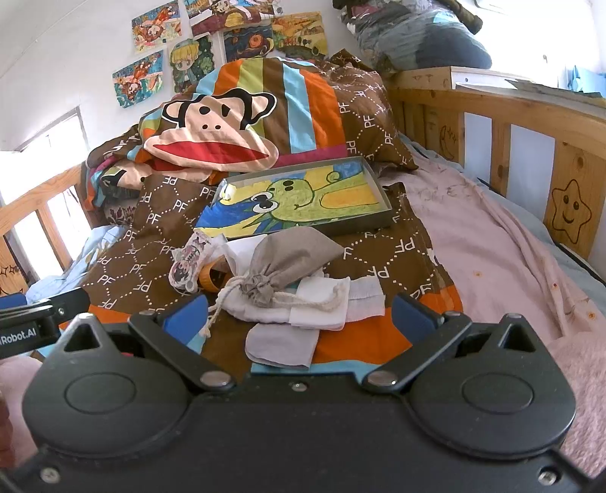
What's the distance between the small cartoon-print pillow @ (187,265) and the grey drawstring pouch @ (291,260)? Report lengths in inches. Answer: 6.5 in
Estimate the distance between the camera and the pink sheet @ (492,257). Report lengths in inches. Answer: 12.3 in
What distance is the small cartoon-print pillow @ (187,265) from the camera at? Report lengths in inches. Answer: 15.7 in
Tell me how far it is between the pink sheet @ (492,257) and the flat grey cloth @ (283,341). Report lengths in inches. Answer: 11.0 in
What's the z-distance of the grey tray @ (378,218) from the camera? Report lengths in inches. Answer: 18.2 in
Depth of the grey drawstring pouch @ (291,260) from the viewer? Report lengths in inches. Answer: 13.4 in
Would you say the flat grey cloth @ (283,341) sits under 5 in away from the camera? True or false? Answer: false
